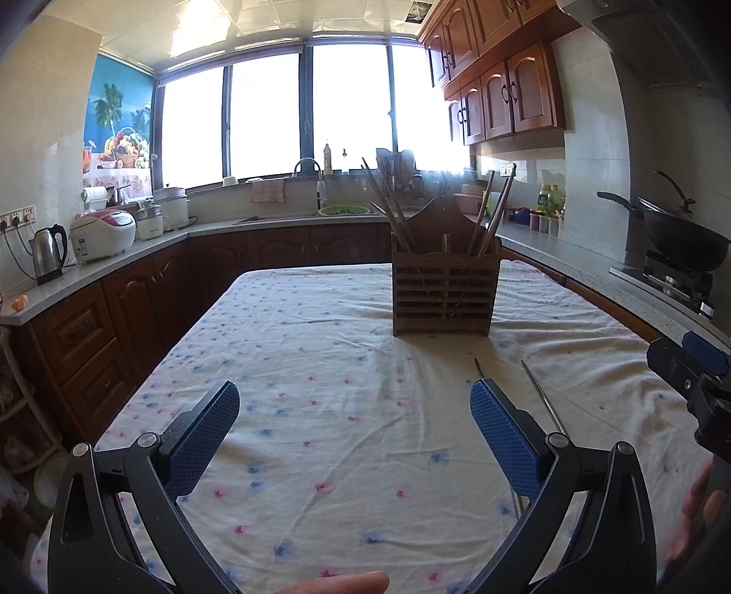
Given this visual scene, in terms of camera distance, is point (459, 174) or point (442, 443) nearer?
point (442, 443)

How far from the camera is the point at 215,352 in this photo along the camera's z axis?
0.342 metres

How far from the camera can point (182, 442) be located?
0.207 feet

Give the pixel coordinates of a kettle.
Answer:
(49, 253)

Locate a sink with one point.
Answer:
(311,215)

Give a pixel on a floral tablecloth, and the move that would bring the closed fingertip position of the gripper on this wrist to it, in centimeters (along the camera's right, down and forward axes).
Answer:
(320,347), offset (-4.0, 2.6, 22.3)

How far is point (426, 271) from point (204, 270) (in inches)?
56.66

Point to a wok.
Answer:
(685, 237)

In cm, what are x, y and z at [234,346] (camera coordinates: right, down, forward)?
(-15.8, 6.2, 35.6)

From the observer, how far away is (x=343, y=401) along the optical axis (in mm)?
261

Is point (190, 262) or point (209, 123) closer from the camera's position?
point (190, 262)

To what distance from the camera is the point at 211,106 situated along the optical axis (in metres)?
1.680

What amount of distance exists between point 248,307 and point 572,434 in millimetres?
508

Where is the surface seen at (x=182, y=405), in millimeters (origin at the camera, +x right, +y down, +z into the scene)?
(-177, 110, 243)

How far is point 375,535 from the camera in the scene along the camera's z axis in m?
0.133

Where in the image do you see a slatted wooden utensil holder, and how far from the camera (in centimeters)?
(441, 296), 35.8 centimeters

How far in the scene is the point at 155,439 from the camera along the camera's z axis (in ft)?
0.196

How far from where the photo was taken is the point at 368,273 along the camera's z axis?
2.078 ft

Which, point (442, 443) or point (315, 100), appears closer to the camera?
point (442, 443)

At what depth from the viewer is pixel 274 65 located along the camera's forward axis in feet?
5.268

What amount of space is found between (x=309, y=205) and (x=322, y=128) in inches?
25.38

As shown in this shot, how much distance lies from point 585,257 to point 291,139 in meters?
2.017
